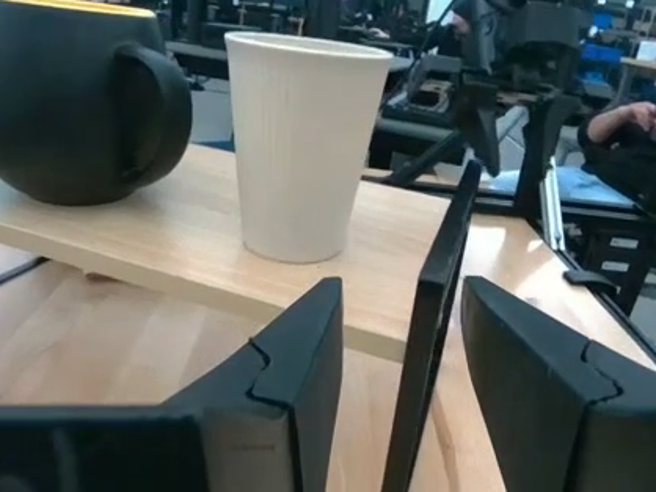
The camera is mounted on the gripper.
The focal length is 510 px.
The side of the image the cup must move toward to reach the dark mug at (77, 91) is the left.
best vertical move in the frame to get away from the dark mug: down
